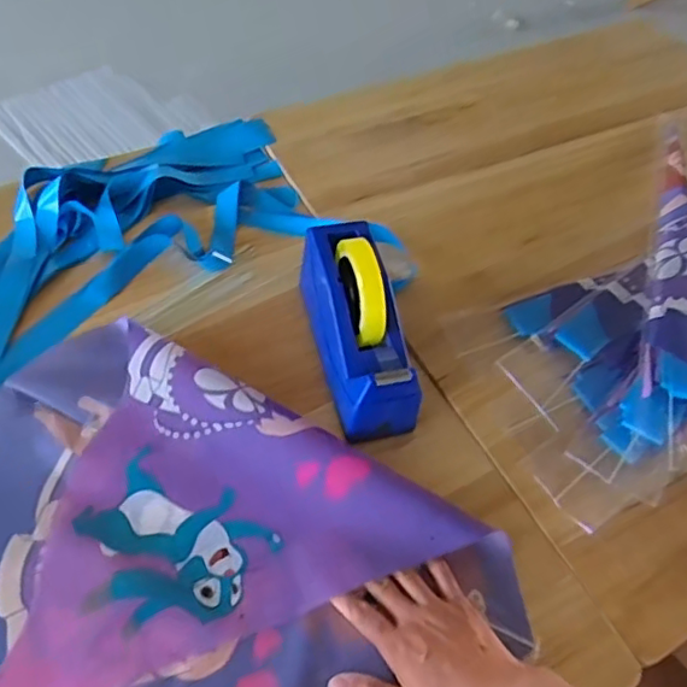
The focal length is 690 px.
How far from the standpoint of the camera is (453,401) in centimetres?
71.1

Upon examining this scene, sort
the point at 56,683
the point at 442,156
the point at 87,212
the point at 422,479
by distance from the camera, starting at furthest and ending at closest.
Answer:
the point at 442,156
the point at 87,212
the point at 422,479
the point at 56,683

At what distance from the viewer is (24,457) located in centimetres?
62.6

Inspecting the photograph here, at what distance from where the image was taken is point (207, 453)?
636 mm

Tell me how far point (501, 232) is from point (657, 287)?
0.213 m

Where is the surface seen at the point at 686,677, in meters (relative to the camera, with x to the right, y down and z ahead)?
(0.388, 0.379, 0.781)

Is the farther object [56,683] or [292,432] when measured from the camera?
[292,432]

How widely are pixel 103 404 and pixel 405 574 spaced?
0.320 metres

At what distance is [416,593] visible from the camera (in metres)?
0.575

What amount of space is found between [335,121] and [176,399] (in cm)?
45.9

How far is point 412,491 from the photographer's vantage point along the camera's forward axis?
62.4 cm

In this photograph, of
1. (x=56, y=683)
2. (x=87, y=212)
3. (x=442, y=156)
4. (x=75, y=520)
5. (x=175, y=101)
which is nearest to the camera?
(x=56, y=683)

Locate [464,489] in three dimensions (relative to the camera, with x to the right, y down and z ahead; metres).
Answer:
(0.118, 0.142, 0.670)

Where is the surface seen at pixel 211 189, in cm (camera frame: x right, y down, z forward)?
(-16.2, -18.8, 84.7)

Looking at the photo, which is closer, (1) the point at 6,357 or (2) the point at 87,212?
(1) the point at 6,357

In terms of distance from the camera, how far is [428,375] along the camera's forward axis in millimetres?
726

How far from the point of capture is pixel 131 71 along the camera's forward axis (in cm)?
232.7

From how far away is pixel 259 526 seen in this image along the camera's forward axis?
610 mm

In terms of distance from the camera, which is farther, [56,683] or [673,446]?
[673,446]

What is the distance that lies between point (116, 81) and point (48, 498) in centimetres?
156.8

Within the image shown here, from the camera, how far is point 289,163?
88.4cm

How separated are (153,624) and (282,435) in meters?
0.186

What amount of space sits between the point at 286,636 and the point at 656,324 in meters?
0.497
